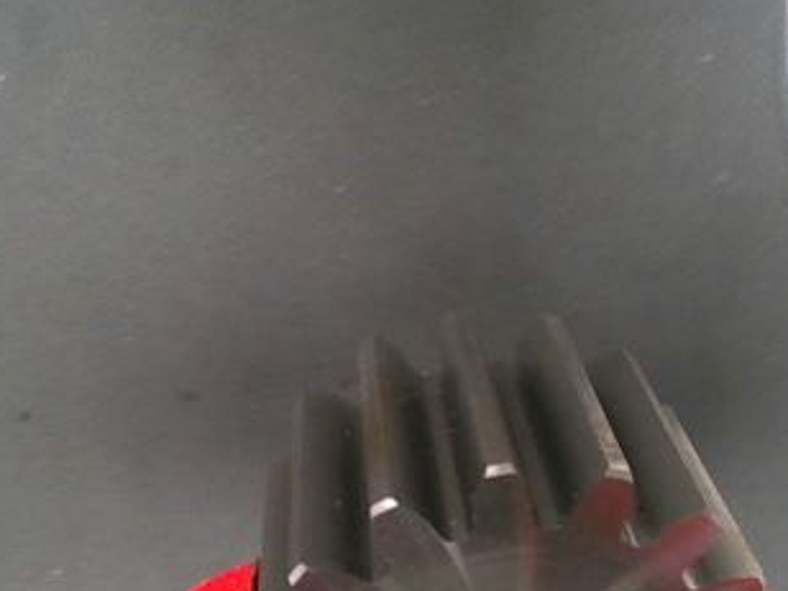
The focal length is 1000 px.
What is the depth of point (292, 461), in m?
0.083
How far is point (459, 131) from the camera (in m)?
0.127
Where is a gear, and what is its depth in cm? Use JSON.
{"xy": [512, 576], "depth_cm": 7.5}
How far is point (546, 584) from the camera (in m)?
0.076
